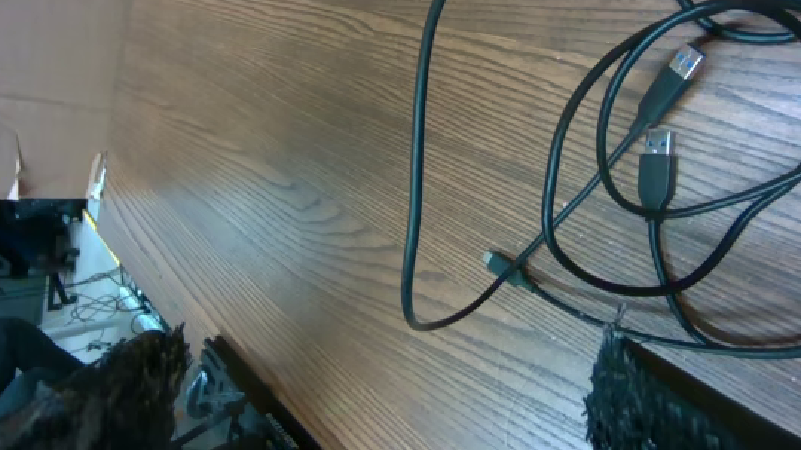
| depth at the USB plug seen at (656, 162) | 24.8 cm |
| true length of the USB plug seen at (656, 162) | 4.2 cm |
